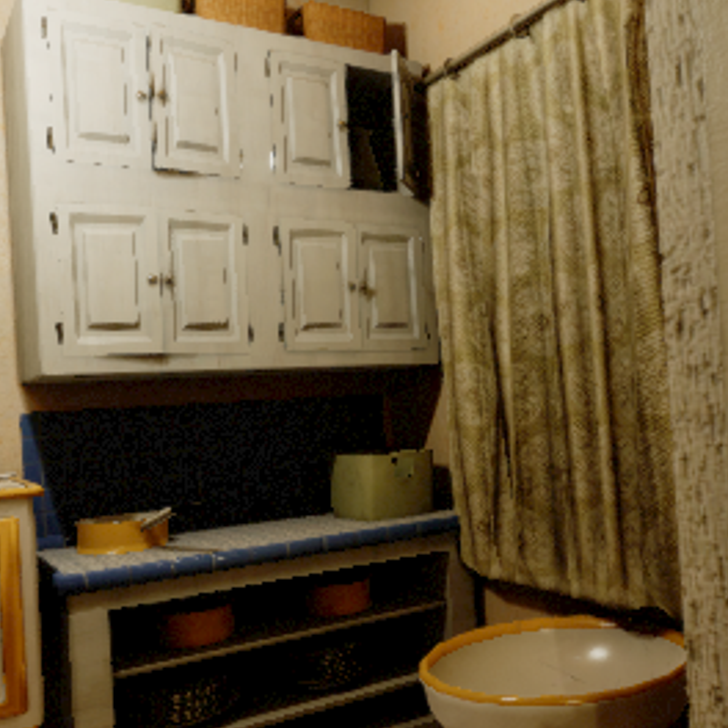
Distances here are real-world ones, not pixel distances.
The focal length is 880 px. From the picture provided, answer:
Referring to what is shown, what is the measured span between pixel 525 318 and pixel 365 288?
2.27 feet

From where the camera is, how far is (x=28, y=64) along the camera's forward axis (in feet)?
9.07

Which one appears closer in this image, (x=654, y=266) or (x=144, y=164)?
(x=654, y=266)

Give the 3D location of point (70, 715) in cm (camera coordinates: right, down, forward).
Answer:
(-76, 95, 258)

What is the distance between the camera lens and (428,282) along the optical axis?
10.7ft

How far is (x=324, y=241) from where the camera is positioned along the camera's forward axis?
3.11 m

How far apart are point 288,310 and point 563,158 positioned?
1054 millimetres

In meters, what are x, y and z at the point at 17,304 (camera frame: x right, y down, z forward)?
(-1.06, -0.19, 3.11)

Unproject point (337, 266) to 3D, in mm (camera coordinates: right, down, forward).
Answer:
(-64, -335, 3110)

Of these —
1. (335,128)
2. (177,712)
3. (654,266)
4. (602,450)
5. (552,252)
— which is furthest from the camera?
(335,128)

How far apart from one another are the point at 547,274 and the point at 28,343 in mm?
1573

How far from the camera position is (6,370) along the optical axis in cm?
314

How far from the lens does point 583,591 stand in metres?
2.45

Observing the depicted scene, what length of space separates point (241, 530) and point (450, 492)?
2.46 feet

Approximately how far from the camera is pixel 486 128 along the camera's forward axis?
2802 millimetres

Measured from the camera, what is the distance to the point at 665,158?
3.78 ft

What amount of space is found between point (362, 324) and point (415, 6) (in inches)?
50.4

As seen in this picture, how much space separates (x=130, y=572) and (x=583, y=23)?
1957 mm

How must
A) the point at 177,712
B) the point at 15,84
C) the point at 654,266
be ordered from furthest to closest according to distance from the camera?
the point at 15,84 → the point at 177,712 → the point at 654,266

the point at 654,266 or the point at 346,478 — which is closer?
the point at 654,266

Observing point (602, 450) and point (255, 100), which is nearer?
point (602, 450)

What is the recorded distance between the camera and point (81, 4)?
283 centimetres

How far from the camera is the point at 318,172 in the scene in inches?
123
